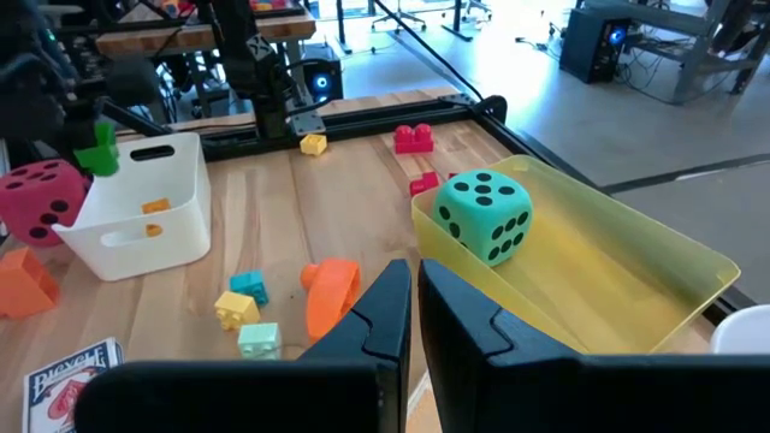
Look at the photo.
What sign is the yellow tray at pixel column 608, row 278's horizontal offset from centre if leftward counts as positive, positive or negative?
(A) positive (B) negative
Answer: (B) negative
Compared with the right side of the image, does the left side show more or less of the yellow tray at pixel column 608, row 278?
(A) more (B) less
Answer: (B) less
